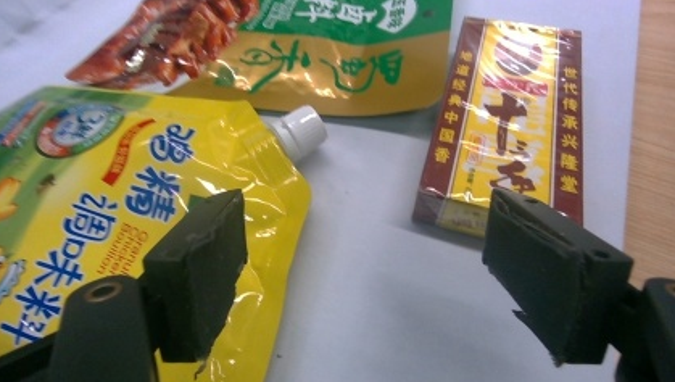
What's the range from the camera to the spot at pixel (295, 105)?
0.193 meters
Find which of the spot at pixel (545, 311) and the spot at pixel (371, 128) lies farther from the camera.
the spot at pixel (371, 128)
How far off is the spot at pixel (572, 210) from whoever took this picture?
0.128 meters
